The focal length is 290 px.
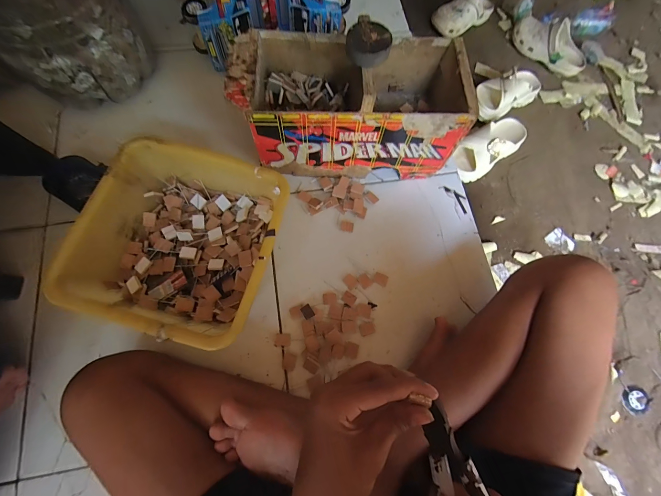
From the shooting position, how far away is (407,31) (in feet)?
2.37

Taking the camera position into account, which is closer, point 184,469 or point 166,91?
point 184,469

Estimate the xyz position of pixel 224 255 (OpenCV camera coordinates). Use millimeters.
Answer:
(-174, 13, 478)

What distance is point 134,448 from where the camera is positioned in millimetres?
348

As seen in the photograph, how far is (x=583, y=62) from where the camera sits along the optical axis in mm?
875

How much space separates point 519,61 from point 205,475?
1.27 metres

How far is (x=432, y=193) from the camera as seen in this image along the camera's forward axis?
0.58 metres

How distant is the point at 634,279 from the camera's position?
0.67m

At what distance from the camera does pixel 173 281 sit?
1.475 feet

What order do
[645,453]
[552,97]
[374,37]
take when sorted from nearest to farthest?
[374,37] → [645,453] → [552,97]

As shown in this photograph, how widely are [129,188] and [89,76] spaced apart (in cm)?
23.4

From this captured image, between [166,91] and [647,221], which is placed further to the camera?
[647,221]

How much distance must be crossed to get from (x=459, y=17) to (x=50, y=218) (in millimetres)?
1131

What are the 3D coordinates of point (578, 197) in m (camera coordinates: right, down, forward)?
(0.665, -0.136, 0.780)

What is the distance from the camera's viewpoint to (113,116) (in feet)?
1.95

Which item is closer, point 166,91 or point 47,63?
point 47,63

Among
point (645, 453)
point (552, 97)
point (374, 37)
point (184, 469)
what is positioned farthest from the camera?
point (552, 97)

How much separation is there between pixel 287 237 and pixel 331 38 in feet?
1.10

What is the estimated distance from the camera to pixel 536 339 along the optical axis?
396 mm

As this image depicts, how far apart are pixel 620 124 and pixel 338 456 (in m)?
1.20

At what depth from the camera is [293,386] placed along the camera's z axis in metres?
0.47

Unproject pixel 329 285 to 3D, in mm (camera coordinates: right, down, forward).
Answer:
(-2, 67, 520)

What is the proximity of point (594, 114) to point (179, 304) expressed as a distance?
1207 mm
